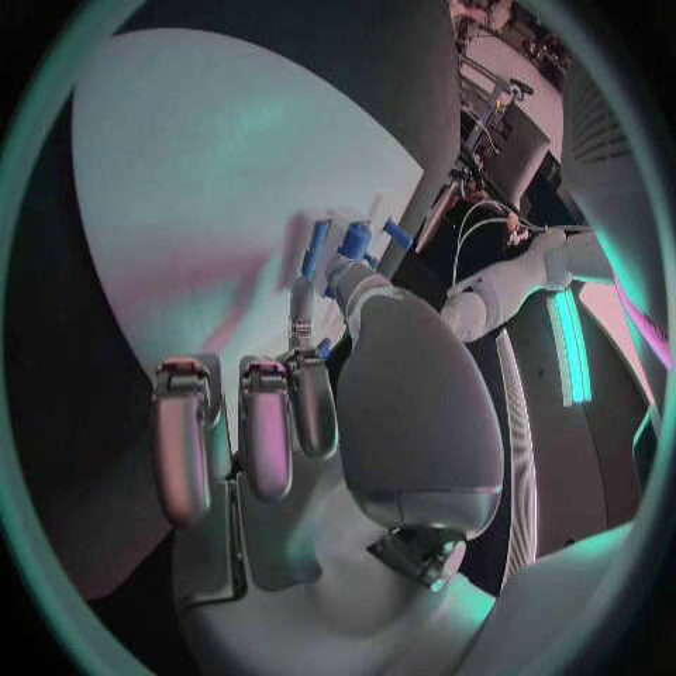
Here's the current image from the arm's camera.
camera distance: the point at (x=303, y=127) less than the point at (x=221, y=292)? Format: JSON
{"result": true}
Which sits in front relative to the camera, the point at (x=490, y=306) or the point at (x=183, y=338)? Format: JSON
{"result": "point at (x=183, y=338)"}
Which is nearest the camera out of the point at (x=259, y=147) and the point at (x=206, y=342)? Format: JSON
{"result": "point at (x=259, y=147)"}
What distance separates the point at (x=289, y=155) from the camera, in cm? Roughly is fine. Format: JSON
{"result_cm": 8}
